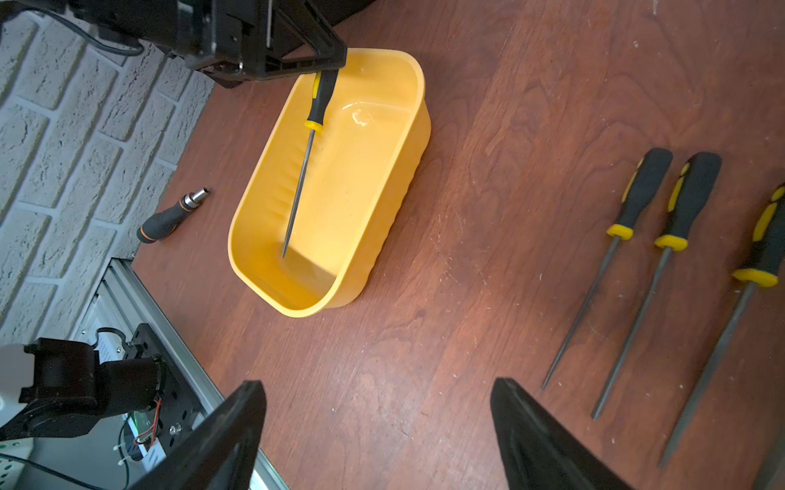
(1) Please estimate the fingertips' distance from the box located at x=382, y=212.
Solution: About 16.6 centimeters.
